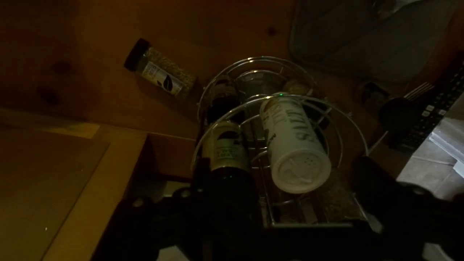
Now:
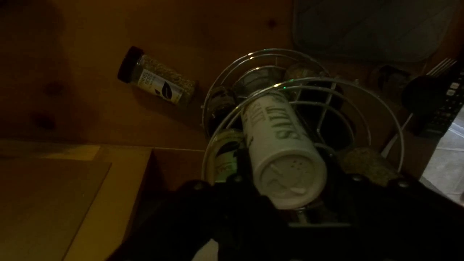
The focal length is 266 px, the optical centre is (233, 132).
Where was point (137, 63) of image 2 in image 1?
[144, 55]
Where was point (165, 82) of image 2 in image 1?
[167, 75]
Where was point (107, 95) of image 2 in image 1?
[111, 79]
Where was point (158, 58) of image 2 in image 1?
[163, 51]
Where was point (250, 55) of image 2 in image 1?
[249, 59]
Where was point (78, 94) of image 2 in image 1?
[84, 75]
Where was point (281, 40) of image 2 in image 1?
[279, 48]
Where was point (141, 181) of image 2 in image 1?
[136, 163]
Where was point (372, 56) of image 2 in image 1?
[359, 73]
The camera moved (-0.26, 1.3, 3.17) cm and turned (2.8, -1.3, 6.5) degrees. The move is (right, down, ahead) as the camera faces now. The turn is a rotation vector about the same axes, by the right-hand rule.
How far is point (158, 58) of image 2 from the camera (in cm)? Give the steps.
Same point in image 1: (163, 51)
Lens distortion: small
With the camera's turn undone = (163, 51) rotated by (-2.8, 1.3, -6.5) degrees = (162, 73)
Parallax in y = 73 − 58 = 15 px
Pixels from centre = 73 − 132 = -59 px
Depth = (focal length × move down − pixels from centre × move ahead) ÷ parallax = (266 × 1.3 − (-59) × 3.17) ÷ 15 = (345.8 − (-187.03)) ÷ 15 = 532.83 ÷ 15 = 35.5 cm
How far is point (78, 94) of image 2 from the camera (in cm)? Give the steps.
Same point in image 1: (84, 75)
Lens distortion: small
With the camera's turn undone = (84, 75) rotated by (-2.8, 1.3, -6.5) degrees = (88, 106)
Parallax in y = 106 − 94 = 12 px
Pixels from centre = 106 − 132 = -26 px
Depth = (focal length × move down − pixels from centre × move ahead) ÷ parallax = (266 × 1.3 − (-26) × 3.17) ÷ 12 = (345.8 − (-82.42)) ÷ 12 = 428.22 ÷ 12 = 35.7 cm
